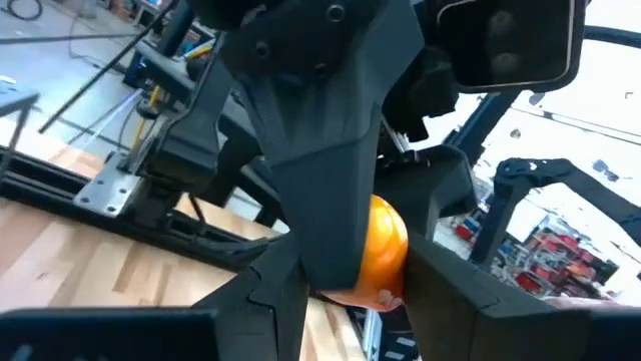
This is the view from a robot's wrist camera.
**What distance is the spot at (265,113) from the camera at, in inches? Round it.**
4 in

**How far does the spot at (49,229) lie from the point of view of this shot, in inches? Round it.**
14 in

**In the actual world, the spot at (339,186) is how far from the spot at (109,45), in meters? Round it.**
4.87 m

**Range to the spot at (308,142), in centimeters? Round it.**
9 cm

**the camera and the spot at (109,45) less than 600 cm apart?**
yep

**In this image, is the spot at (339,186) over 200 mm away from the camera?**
nope

